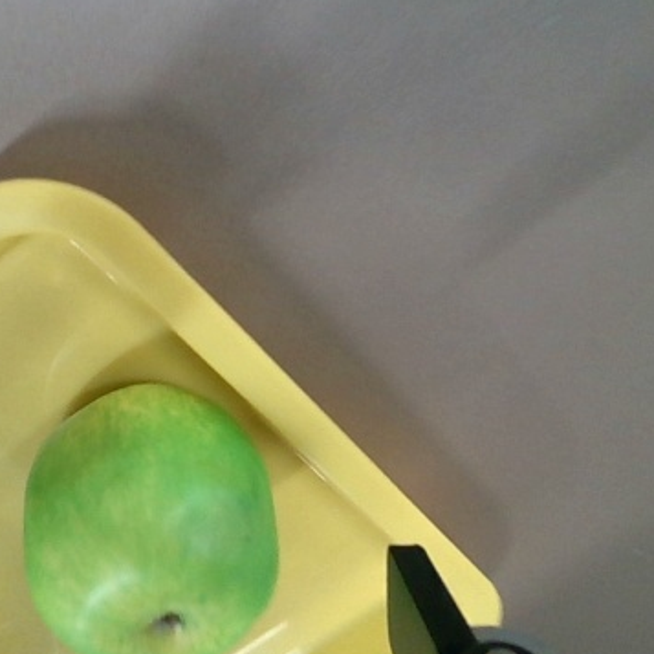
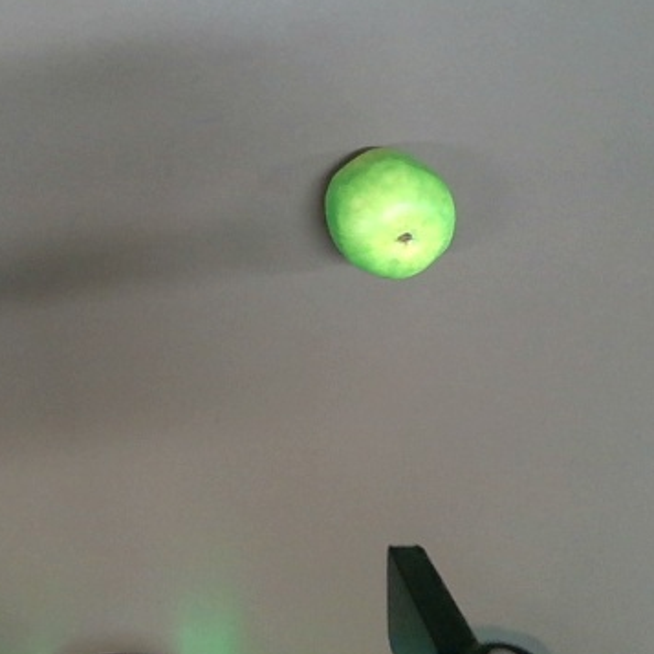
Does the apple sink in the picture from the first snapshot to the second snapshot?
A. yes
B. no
B. no
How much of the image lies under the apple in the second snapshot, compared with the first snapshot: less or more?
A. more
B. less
A. more
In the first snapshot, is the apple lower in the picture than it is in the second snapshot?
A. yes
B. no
A. yes
